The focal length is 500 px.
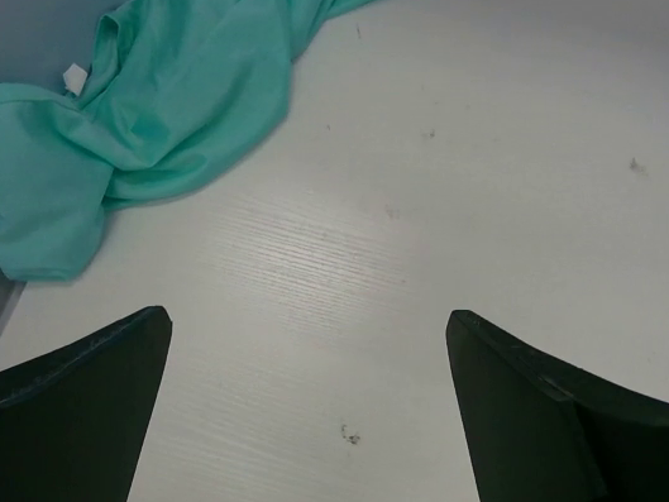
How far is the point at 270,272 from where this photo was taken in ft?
1.319

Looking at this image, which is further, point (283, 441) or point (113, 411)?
point (283, 441)

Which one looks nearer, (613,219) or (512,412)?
(512,412)

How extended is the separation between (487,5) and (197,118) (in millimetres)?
319

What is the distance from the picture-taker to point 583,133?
0.462 meters

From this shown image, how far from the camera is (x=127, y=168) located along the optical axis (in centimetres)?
39.3

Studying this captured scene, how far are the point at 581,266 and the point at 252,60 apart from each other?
0.330 meters

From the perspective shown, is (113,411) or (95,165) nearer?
(113,411)

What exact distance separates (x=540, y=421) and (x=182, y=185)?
376 millimetres

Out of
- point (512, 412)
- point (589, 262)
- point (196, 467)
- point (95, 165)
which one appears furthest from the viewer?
point (589, 262)

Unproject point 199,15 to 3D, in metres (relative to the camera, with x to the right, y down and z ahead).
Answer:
(-0.118, -0.205, 0.429)

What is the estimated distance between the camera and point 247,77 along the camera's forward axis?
426mm

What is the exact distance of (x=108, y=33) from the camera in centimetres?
44.9

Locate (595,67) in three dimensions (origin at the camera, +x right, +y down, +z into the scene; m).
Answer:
(0.255, -0.179, 0.488)

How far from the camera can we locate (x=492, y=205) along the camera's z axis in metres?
0.433

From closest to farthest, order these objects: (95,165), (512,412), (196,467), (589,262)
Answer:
1. (512,412)
2. (196,467)
3. (95,165)
4. (589,262)

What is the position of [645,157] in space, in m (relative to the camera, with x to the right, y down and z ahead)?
(0.285, -0.086, 0.457)

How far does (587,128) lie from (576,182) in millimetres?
60

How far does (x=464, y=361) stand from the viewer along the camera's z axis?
130mm

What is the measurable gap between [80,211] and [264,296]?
15.5 centimetres

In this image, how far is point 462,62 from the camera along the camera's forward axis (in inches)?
18.96

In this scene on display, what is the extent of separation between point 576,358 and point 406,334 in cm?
13.6

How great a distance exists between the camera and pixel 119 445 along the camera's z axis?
112 millimetres
